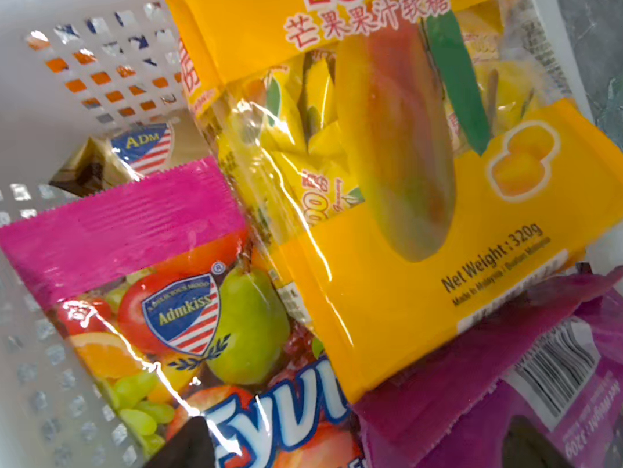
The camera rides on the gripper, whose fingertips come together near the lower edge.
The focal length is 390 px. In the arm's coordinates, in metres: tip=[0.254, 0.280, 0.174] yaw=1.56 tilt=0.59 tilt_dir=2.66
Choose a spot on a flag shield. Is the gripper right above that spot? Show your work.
Flag shield: at (123, 154)
Where the gripper would land: (302, 353)
Offset right in the image ≈ -0.078 m
Offset up in the image ≈ 0.081 m
Image right, in the arm's axes = (cos(yaw), sin(yaw)) = (cos(1.56), sin(1.56)) = (0.011, 1.000)
Image up, in the arm's axes = (-sin(yaw), cos(yaw)) = (-1.000, 0.011)
Move = offset right × image right + offset up × image up = -0.078 × (0.011, 1.000) + 0.081 × (-1.000, 0.011) = (-0.082, -0.077) m
New position = tip + move = (0.254, 0.280) + (-0.082, -0.077) = (0.172, 0.203) m
Length of the move = √((-0.082)² + (-0.077)²) = 0.112 m
Lined up (within 0.02 m)? 0.112 ≥ 0.02, so no
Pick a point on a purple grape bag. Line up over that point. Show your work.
Purple grape bag: at (578, 423)
Where the gripper would land: (302, 353)
Offset right in the image ≈ 0.091 m
Offset up in the image ≈ -0.015 m
Image right, in the arm's axes = (cos(yaw), sin(yaw)) = (cos(1.56), sin(1.56)) = (0.011, 1.000)
Image up, in the arm's axes = (-sin(yaw), cos(yaw)) = (-1.000, 0.011)
Move = offset right × image right + offset up × image up = 0.091 × (0.011, 1.000) + (-0.015) × (-1.000, 0.011) = (0.016, 0.091) m
New position = tip + move = (0.254, 0.280) + (0.016, 0.091) = (0.270, 0.371) m
Length of the move = √(0.016² + 0.091²) = 0.092 m
Lined up before the move (within 0.02 m)? 0.092 ≥ 0.02, so no
